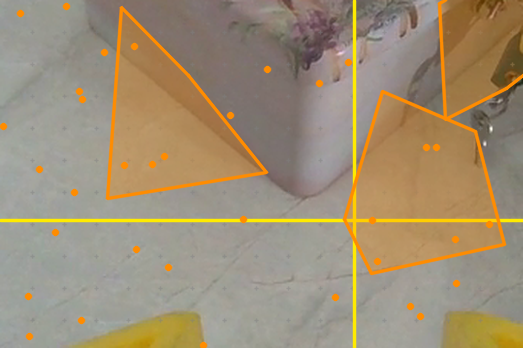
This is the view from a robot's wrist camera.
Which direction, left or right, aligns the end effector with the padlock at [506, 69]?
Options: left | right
right
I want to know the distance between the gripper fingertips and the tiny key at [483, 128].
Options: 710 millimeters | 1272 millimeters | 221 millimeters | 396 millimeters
221 millimeters
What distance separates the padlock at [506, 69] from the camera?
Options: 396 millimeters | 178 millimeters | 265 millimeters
265 millimeters
